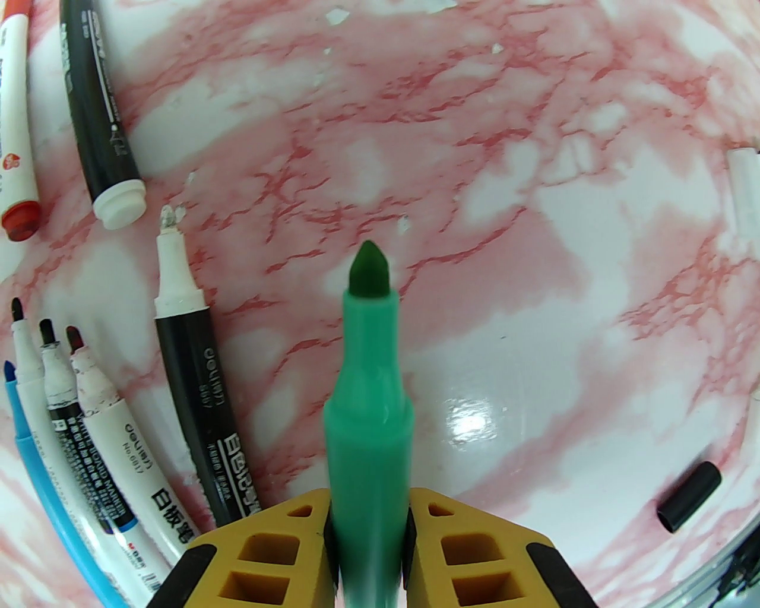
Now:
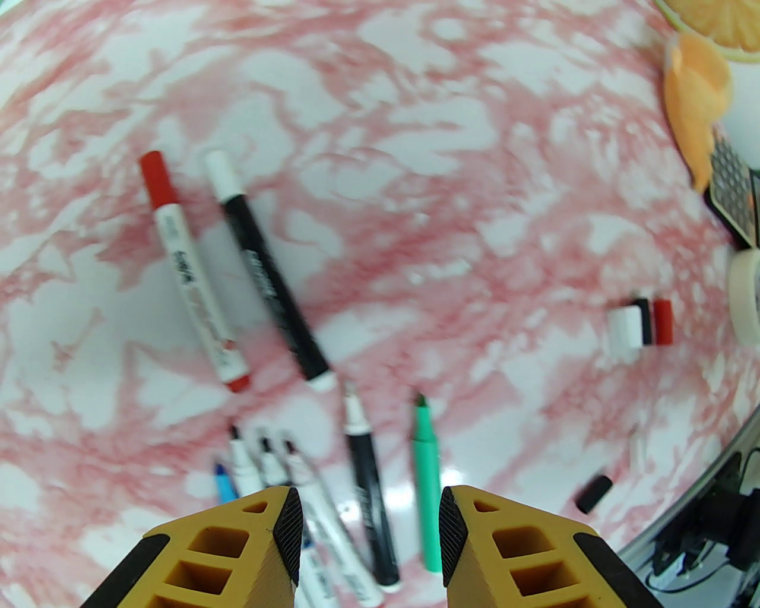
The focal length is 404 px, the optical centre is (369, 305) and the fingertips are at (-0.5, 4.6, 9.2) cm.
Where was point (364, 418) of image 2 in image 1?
[189, 285]
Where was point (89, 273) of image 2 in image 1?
out of view
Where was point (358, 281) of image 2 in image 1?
[223, 31]
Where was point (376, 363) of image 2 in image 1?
[237, 170]
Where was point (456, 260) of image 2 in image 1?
out of view
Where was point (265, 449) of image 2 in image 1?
[46, 340]
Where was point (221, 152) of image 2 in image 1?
out of view
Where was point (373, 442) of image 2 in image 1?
[221, 342]
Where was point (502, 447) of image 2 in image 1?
[538, 390]
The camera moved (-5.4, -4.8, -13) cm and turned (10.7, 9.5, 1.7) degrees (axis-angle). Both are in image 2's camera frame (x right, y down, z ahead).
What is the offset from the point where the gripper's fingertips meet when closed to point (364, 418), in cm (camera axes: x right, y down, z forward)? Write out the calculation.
In image 1: (189, 285)
Lens distortion: small
Without the rotation = (189, 285) rotated by (-10.7, -9.5, -1.7) degrees = (100, 370)
Disparity in x = 100 - 364 = -264 px
Pixels from centre = 100 - 369 = -269 px
Depth = (focal length * move right - pixels from centre * move ahead) / disparity = (404 * (-5.4) - (-269) * (-13)) / (-264) = (-2181.6 - 3497) / (-264) = -5678.6 / (-264) = 21.5 cm
Right of the camera ≈ -0.3 cm
Down from the camera ≈ 6.2 cm
Offset = (right, down, depth) - fingertips = (-0.3, 6.2, 21.5) - (-0.5, 4.6, 9.2) = (0.2, 1.6, 12.3) cm
If I closed now, would that point be between the fingertips? no
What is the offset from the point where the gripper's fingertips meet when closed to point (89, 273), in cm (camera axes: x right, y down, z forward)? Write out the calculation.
In image 1: out of view, so can't triangulate
Depth ≈ 19.1 cm
Right of the camera ≈ -16.5 cm
Down from the camera ≈ -1.9 cm
Offset = (right, down, depth) - fingertips = (-16.5, -1.9, 19.1) - (-0.5, 4.6, 9.2) = (-16.0, -6.5, 9.9) cm
If I closed now, would that point be between the fingertips? no
